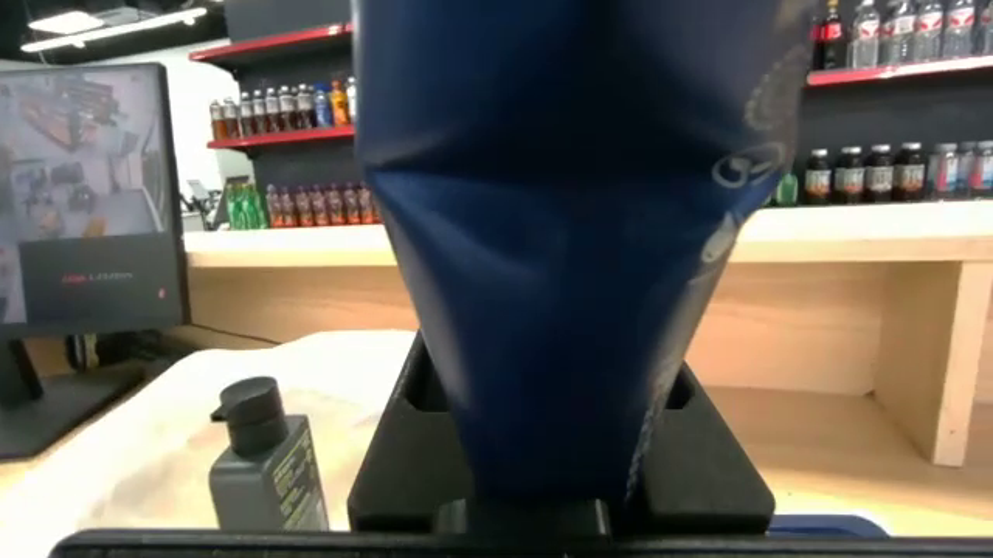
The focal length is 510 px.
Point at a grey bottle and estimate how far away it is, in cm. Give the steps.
Location: (267, 473)
Edge pixels: (211, 467), (314, 449)
Span in the image = √((314 − 211)² + (467 − 449)²) = 105 px
Physical span ≈ 5.8 cm
Depth = focal length × physical span / span in the image = 510 × 5.8 / 105 = 28.2 cm
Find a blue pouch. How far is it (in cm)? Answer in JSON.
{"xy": [574, 233], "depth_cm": 4.7}
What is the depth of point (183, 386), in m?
0.298
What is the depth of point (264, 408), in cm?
27.8
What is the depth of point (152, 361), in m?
0.649
